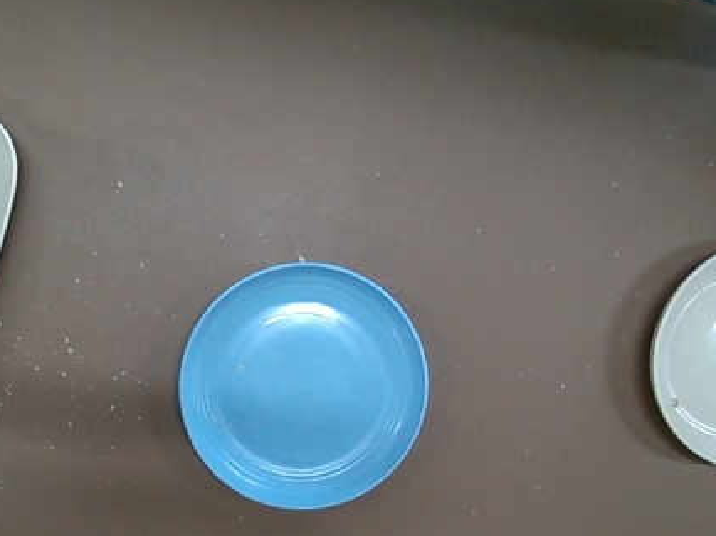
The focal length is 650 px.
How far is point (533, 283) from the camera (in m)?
0.551
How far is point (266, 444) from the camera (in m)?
0.538
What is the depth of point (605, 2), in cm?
53.0
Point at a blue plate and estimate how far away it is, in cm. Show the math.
Position in the image: (305, 385)
Edges: (179, 386), (429, 386)
Apparent size = 429 - 179 = 250 px
Physical size ~ 20.0 cm
Distance from the camera = focal length * physical size / apparent size = 650 * 20.0 / 250 = 52.0 cm
